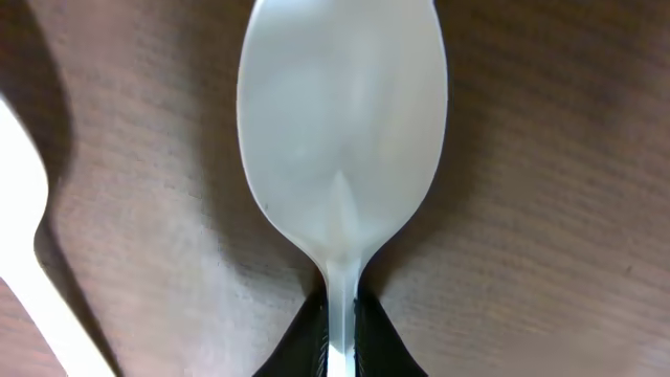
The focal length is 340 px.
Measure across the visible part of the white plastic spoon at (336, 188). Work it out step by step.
Real size ≈ 4.0 cm
Opposite edges: (251, 188), (427, 188)
Apparent size = 427 − 251 = 176 px
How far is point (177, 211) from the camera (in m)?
0.083
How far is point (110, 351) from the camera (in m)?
0.108
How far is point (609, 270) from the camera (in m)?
0.093
